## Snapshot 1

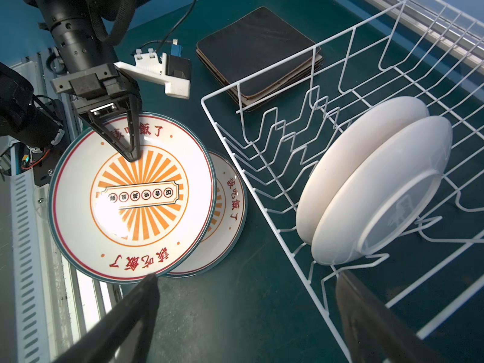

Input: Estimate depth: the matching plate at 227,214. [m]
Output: 0.336 meters
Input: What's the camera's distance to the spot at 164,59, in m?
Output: 0.239 meters
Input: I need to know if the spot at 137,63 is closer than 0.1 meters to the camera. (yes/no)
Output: No
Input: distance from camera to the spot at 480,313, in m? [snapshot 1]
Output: 0.275 meters
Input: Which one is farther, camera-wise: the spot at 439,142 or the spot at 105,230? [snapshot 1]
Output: The spot at 105,230
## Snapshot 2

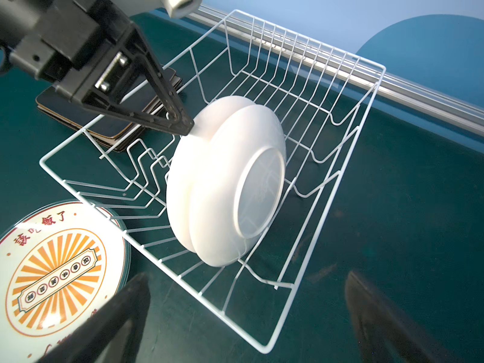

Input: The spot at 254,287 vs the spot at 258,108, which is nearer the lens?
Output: The spot at 258,108
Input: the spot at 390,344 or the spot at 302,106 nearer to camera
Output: The spot at 390,344
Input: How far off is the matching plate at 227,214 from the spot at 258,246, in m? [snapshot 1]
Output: 0.069 meters
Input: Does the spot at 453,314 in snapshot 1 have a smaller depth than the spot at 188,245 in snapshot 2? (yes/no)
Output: No
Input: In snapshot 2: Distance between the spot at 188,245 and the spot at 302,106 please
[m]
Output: 0.379 meters
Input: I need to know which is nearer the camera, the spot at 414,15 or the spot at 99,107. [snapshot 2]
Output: The spot at 99,107
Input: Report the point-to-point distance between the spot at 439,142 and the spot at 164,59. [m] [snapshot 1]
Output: 0.302 meters
